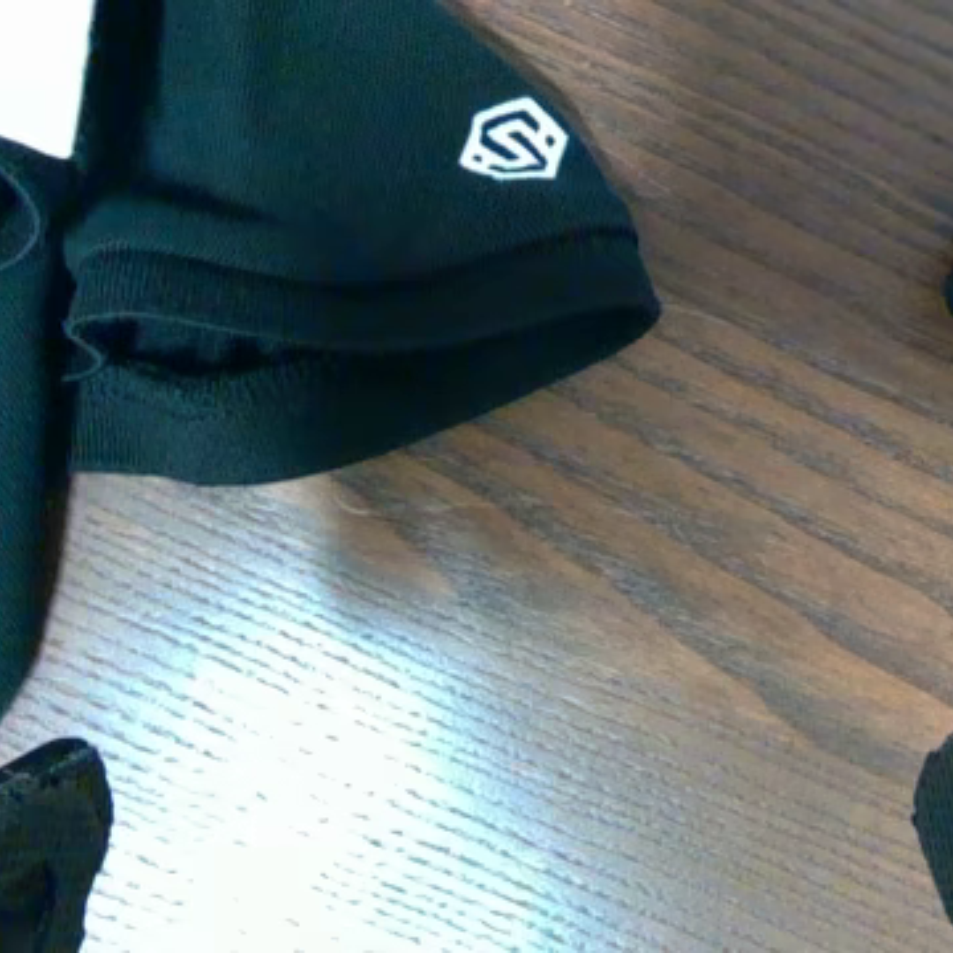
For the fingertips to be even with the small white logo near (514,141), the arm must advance 93mm.
